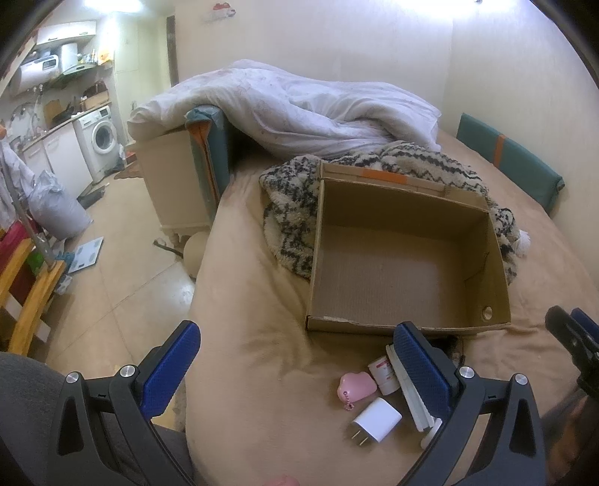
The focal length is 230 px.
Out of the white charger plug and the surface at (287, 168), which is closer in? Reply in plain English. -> The white charger plug is closer.
